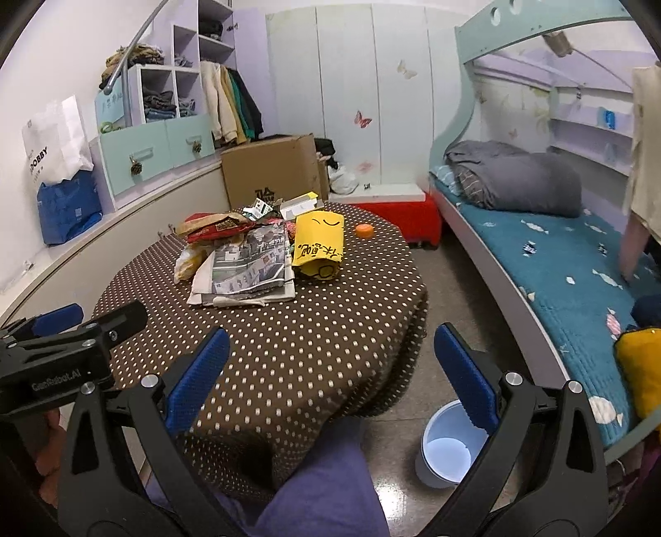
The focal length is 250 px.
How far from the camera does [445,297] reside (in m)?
1.26

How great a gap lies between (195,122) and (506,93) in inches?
83.50

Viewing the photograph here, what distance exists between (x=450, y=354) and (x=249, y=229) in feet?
1.00

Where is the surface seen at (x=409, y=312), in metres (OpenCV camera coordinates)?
(0.084, 0.063, 0.265)

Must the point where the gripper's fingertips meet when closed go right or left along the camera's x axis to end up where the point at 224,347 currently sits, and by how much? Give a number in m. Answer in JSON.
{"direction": "left", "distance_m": 0.049}

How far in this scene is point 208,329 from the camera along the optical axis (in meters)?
0.26

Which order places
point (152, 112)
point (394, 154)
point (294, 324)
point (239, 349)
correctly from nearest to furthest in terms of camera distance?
point (239, 349) < point (294, 324) < point (152, 112) < point (394, 154)

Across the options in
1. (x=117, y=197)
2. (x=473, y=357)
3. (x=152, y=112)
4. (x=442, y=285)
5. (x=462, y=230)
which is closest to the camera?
(x=473, y=357)

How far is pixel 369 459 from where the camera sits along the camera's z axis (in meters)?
0.61

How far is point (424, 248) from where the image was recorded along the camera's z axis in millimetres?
1715

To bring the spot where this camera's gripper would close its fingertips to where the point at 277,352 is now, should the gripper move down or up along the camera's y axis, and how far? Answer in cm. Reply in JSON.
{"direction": "down", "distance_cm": 5.6}

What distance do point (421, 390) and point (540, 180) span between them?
1260 mm

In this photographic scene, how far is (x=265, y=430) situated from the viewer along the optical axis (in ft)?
0.53

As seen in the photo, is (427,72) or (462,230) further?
(427,72)

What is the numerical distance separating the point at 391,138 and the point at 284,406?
182.8 cm

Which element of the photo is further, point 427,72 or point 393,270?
point 427,72

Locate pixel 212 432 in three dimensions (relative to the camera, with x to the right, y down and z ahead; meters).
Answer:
(-0.097, 0.145, 0.153)

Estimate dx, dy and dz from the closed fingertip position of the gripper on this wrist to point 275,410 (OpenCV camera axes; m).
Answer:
(-0.046, 0.086, 0.041)

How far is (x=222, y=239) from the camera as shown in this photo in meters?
0.34

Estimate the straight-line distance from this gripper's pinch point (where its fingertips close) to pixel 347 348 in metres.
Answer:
0.11

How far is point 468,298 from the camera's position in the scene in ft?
4.00

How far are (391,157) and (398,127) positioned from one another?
234 mm

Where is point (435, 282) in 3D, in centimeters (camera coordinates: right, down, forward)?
(58.6, 16.1, 137.7)

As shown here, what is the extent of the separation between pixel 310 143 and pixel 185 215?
728 millimetres

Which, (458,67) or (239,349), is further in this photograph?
(458,67)

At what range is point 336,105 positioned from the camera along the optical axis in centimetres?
158.4

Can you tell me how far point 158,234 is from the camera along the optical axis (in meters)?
0.79
